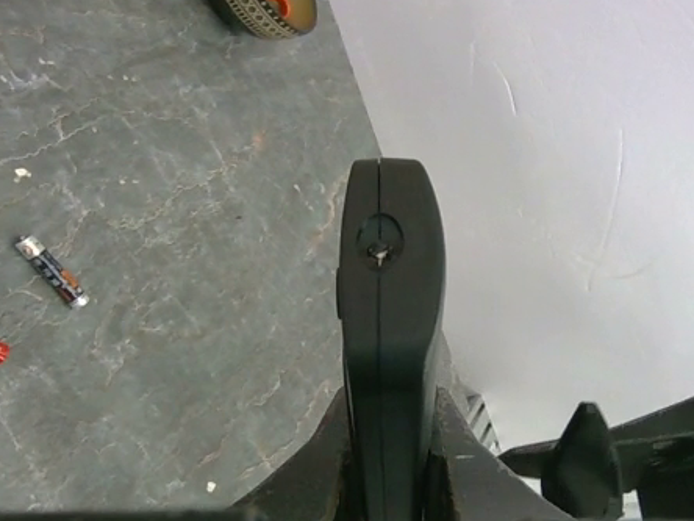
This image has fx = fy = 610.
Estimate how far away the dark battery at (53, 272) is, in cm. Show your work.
Actual size ~ 4.2 cm
Edge pixels: (21, 238), (83, 304)
Size in the image = sqrt((83 - 21)**2 + (304 - 238)**2) = 91 px
Distance = focal length * actual size / size in the image = 610 * 4.2 / 91 = 28.2 cm
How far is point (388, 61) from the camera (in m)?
0.764
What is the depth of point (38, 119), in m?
0.329
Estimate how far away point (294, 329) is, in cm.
49.9
